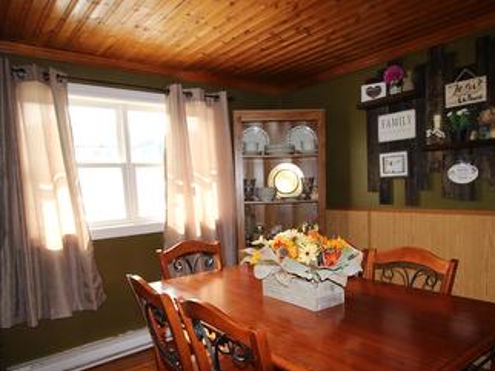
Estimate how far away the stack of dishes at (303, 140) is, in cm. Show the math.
Opposite edges: (285, 138), (317, 138)
Physical size ≈ 29.9 cm
Size in the image = 317 - 285 = 32 px
Focal length ≈ 360 px
Distance = focal length · physical size / size in the image = 360 · 29.9 / 32 = 336.4 cm
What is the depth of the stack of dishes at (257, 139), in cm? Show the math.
Opposite edges: (255, 124), (255, 154)
Physical size ≈ 28.4 cm
Size in the image = 154 - 124 = 30 px
Distance = focal length · physical size / size in the image = 360 · 28.4 / 30 = 340.8 cm
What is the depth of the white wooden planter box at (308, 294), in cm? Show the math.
Opposite edges: (262, 287), (344, 299)
Physical size ≈ 34.8 cm
Size in the image = √((344 - 262)² + (299 - 287)²) = 83 px
Distance = focal length · physical size / size in the image = 360 · 34.8 / 83 = 150.9 cm
